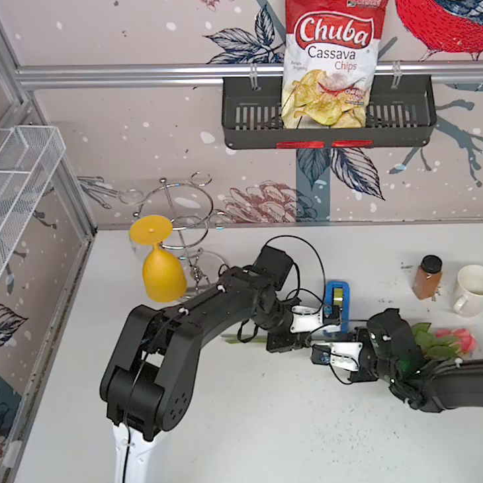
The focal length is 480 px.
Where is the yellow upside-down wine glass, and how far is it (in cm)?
(165, 274), 93.2 cm
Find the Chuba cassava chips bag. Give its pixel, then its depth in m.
(330, 38), 0.844 m
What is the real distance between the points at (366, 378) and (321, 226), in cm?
49.1
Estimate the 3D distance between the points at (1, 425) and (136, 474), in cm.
49.2
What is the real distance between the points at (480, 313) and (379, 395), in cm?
31.2
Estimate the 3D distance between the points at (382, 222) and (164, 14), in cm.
69.9
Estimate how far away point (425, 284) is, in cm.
107.4
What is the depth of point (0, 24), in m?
0.88
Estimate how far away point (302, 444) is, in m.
0.88
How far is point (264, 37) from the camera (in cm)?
93.2
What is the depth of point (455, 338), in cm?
94.6
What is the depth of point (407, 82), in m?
0.94
